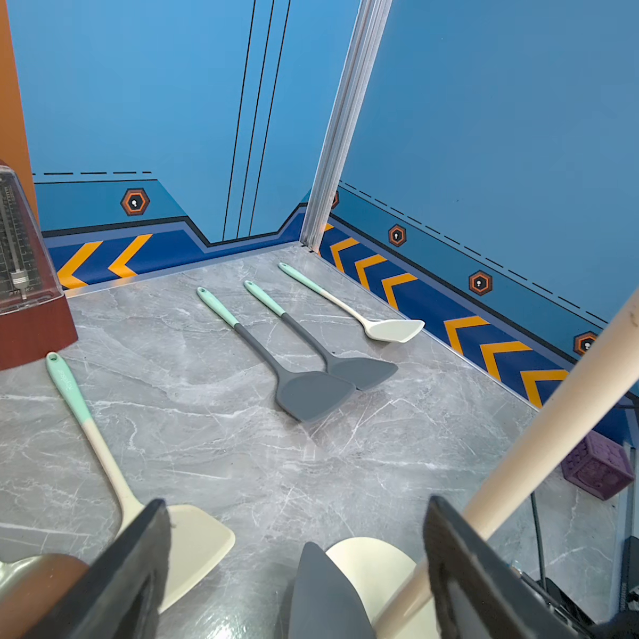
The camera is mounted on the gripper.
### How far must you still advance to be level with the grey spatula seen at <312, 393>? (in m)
0.312

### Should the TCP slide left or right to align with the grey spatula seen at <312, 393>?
right

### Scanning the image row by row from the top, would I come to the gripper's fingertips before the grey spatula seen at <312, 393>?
no

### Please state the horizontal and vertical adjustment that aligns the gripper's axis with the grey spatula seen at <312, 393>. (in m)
right: 0.017, down: 0.212

